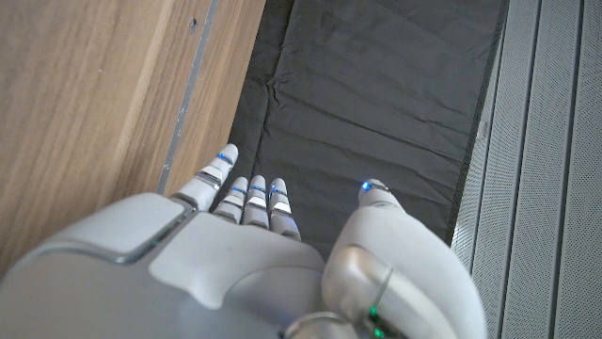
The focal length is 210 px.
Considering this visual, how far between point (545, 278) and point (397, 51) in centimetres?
129.3

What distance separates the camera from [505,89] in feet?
4.850

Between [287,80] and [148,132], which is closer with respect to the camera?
[148,132]

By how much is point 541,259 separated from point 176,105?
1.700m

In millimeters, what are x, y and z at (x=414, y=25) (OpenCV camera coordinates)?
(420, -491, 746)

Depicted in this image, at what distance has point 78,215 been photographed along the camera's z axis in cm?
13.9

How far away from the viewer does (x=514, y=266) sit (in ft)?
3.841

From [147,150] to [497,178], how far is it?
188.1cm

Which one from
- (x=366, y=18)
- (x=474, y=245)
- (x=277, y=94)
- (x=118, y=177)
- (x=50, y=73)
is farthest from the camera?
(x=474, y=245)

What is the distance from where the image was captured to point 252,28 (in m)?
0.473

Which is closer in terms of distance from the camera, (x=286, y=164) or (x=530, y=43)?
(x=286, y=164)

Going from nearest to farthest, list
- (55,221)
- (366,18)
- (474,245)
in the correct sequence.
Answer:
(55,221) → (366,18) → (474,245)

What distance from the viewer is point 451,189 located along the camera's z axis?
781mm

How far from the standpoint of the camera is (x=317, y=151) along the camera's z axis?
2.187ft

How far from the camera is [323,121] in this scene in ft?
2.206

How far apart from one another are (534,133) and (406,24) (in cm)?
118.4

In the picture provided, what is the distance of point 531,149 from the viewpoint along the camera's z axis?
4.076 feet

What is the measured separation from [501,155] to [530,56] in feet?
2.062

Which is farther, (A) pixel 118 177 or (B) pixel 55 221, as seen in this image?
(A) pixel 118 177

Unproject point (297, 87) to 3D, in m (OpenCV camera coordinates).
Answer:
(0.003, -0.252, 0.650)

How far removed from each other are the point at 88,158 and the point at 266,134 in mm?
498

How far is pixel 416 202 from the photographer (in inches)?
29.72

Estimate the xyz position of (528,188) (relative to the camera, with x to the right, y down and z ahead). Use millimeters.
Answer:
(1339, 76, 1208)
